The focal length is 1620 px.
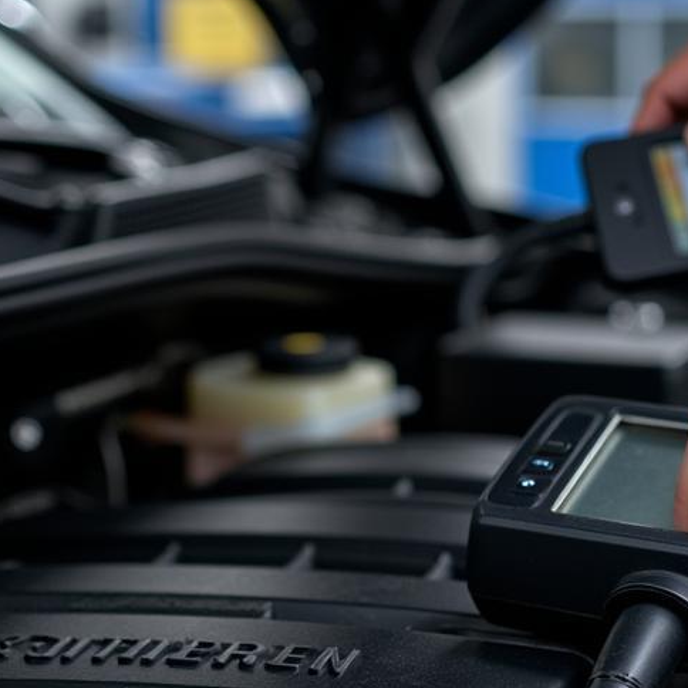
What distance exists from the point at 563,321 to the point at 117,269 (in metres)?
0.51

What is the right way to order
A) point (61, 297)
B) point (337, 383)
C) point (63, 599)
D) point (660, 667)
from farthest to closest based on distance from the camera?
point (337, 383) → point (61, 297) → point (63, 599) → point (660, 667)

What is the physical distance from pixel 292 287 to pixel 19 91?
1.19 feet

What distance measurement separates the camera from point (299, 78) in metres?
1.68

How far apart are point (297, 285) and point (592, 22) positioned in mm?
7618

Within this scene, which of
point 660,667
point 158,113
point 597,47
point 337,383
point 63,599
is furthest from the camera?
point 597,47

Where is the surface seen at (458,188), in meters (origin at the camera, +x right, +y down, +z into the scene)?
(0.12, -0.16, 1.67)

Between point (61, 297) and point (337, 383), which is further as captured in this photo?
point (337, 383)

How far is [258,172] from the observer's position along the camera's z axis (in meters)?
1.40

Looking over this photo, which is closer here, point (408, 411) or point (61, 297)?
point (61, 297)

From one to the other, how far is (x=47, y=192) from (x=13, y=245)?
0.09m

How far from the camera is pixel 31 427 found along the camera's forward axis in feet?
3.78

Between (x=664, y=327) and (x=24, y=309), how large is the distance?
63 cm

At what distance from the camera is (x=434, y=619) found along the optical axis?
0.80 metres

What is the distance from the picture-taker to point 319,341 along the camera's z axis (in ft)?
4.28

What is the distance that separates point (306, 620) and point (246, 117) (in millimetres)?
7740

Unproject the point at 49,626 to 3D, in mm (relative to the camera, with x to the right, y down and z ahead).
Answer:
(-144, 139, 810)

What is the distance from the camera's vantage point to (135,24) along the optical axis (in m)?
10.7

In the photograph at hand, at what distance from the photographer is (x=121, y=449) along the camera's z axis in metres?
1.31

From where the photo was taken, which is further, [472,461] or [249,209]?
[249,209]

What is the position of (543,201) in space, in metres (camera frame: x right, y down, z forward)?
(1.08, -0.78, 8.76)

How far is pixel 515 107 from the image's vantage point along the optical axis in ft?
29.2

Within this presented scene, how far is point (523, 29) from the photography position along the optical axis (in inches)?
71.6
